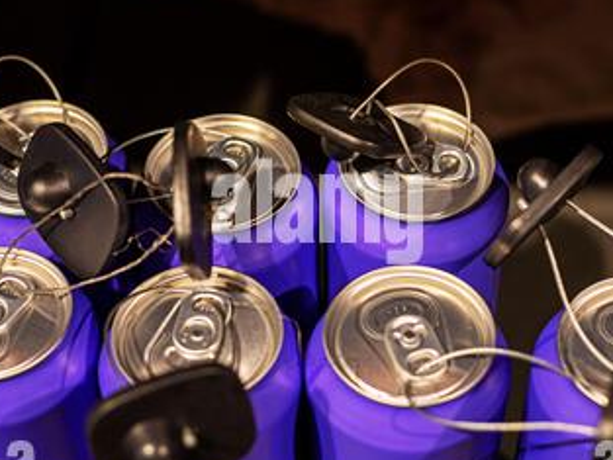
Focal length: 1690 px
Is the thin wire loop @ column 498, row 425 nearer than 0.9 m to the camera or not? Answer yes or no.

Yes

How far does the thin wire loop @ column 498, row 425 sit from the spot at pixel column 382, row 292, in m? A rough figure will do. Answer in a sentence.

The distance separating the spot at pixel column 382, row 292 and the thin wire loop @ column 498, row 425 is roughly 0.07 m.

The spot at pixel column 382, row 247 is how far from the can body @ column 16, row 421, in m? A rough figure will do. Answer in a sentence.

The actual distance between the can body @ column 16, row 421 and the spot at pixel column 382, row 247 is close to 0.14 m.

